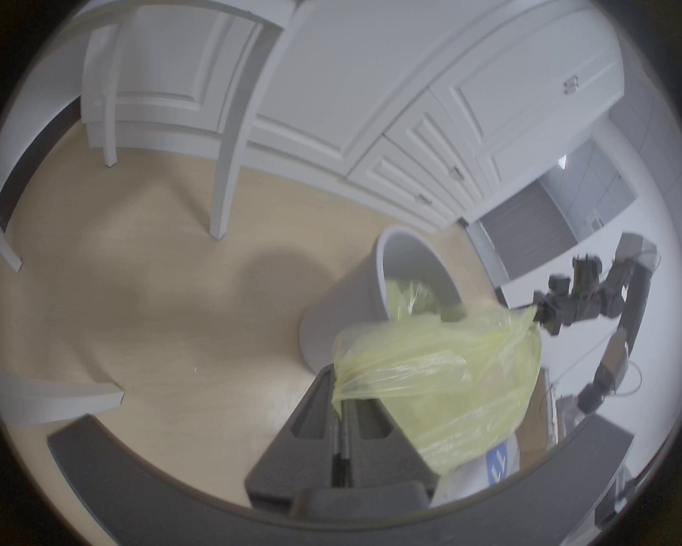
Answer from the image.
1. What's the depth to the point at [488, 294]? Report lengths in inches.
61.0 inches
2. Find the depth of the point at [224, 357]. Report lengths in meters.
0.248 meters
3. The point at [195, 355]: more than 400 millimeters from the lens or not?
no
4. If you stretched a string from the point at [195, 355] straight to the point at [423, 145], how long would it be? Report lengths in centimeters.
77.5 centimeters
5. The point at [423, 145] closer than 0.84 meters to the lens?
yes
